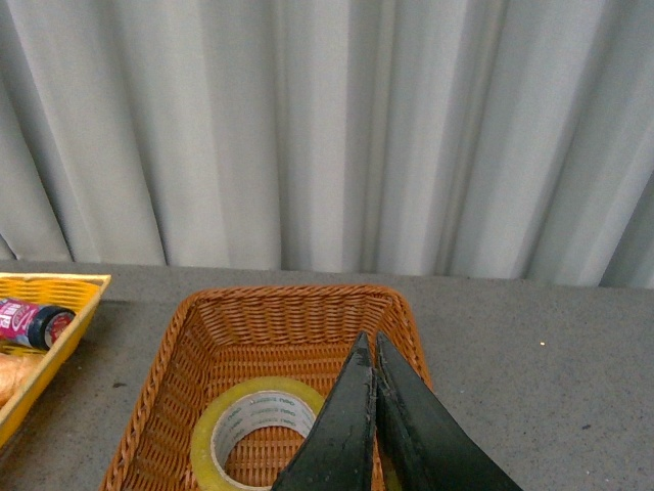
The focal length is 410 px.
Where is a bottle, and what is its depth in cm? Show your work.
Pixel: (31, 324)
Edges: (29, 346), (38, 305)
Apparent size = sqrt((38 - 29)^2 + (346 - 305)^2) = 42 px
Real size ≈ 4.2 cm
Distance from the camera = focal length * real size / apparent size = 410 * 4.2 / 42 = 41.0 cm
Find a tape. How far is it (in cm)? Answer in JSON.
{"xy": [264, 401], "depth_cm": 34.0}
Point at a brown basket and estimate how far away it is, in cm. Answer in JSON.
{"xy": [228, 337], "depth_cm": 44.7}
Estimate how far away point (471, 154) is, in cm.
54.0
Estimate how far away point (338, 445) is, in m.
0.064
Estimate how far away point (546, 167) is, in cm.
49.3
